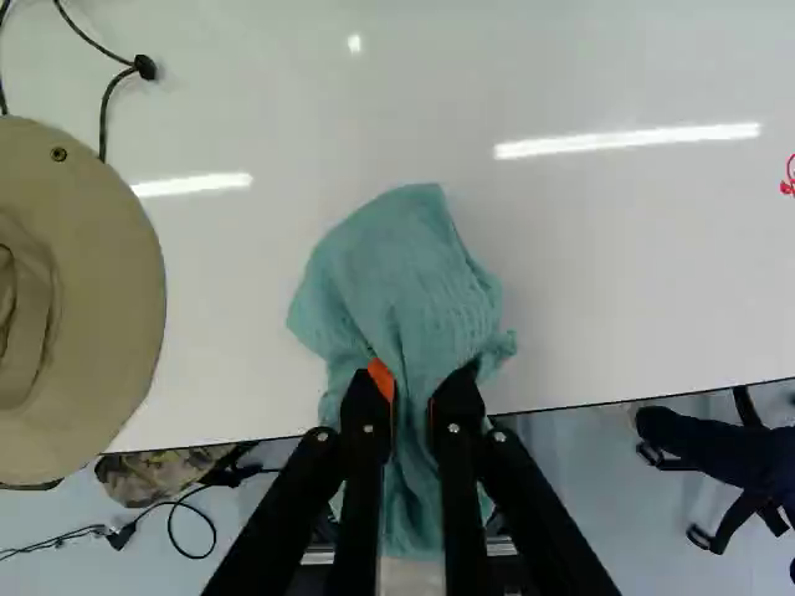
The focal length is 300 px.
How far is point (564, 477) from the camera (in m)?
1.026
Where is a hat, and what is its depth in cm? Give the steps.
Location: (81, 260)
Edges: (82, 144), (82, 465)
Size in the image = 465 - 144 = 321 px
Physical size ≈ 28.2 cm
Distance from the camera = focal length * physical size / size in the image = 300 * 28.2 / 321 = 26.4 cm
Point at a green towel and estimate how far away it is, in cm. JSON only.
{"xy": [393, 291], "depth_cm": 15.0}
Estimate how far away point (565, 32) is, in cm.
23.6
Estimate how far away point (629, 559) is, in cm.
103.3
